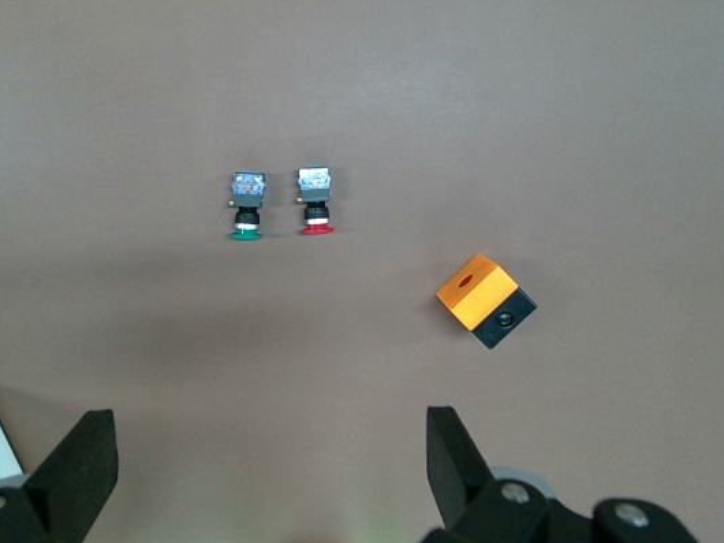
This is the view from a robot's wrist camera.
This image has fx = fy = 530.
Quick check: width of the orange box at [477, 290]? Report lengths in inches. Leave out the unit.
2.7
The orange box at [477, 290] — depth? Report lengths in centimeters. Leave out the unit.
57.4
